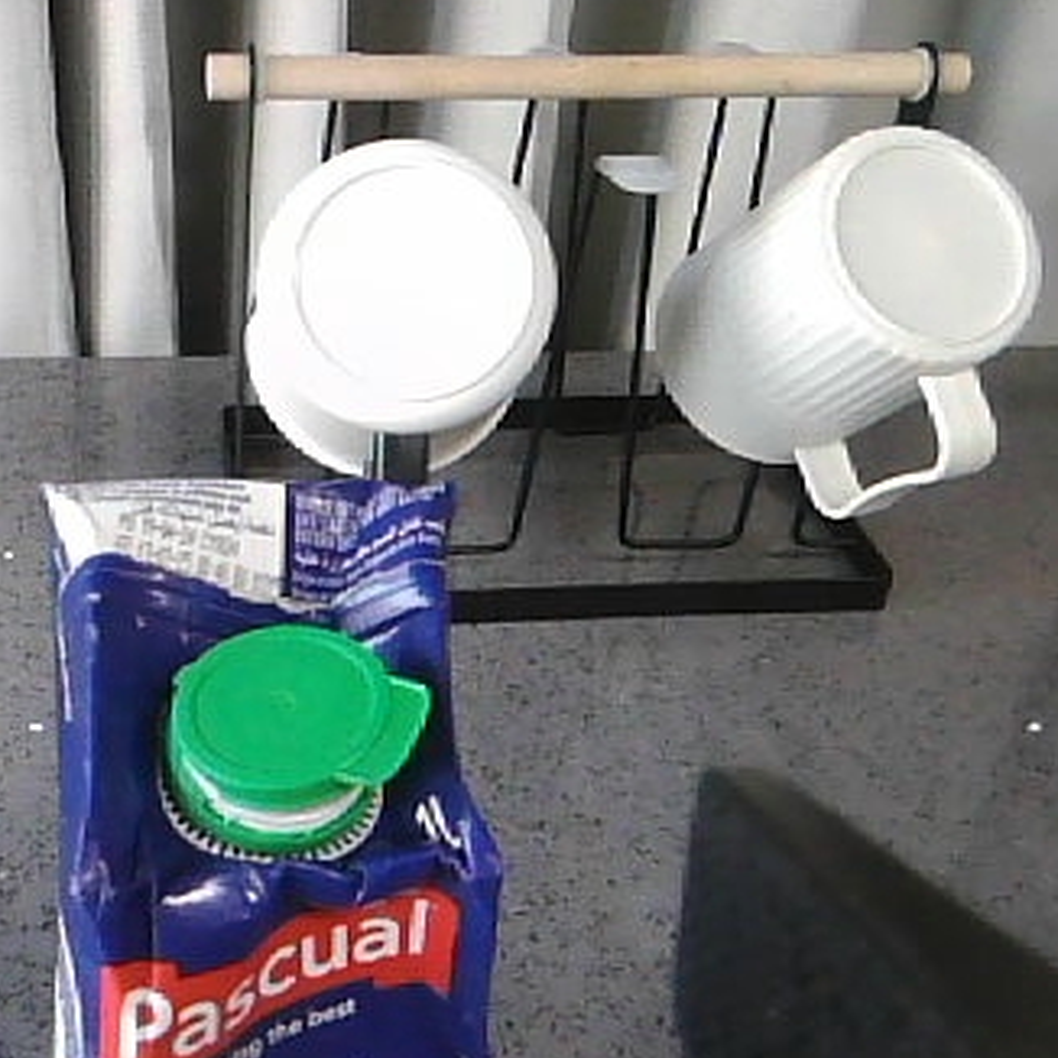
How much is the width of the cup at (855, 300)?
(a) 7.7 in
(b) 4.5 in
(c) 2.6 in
(b) 4.5 in
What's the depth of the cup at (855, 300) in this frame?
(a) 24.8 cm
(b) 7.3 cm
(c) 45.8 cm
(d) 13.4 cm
(c) 45.8 cm
